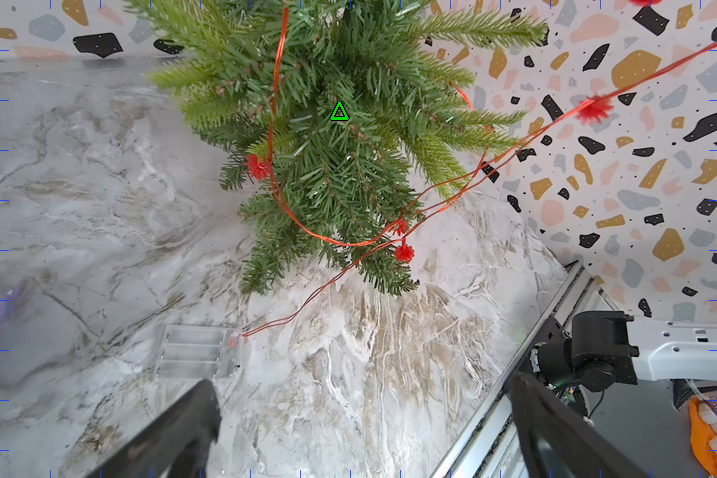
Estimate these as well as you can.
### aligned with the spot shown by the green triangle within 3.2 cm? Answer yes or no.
No

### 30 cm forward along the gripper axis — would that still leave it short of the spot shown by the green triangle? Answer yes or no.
No

